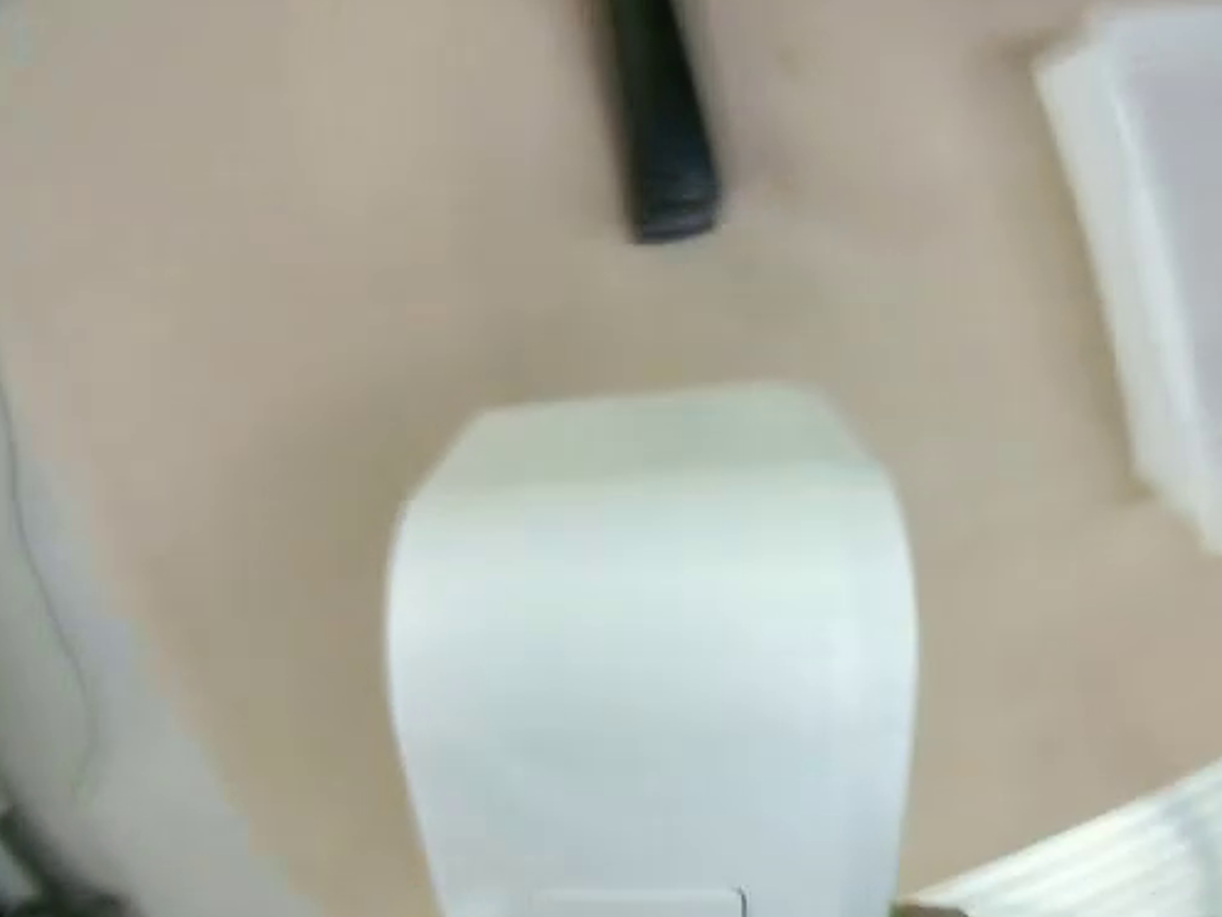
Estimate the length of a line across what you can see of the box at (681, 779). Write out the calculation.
Physical size ≈ 5.0 cm
Edges: (410, 792), (910, 769)
Apparent size = √((910 - 410)² + (792 - 769)²) = 501 px
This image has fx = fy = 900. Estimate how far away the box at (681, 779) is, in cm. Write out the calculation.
Depth = focal length × physical size / apparent size = 900 × 5.0 / 501 = 9.0 cm
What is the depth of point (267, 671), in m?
0.406
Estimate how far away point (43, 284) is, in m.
0.334
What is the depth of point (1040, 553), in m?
0.378
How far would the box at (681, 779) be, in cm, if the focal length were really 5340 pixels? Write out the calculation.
Depth = focal length × physical size / apparent size = 5340 × 5.0 / 501 = 53.3 cm
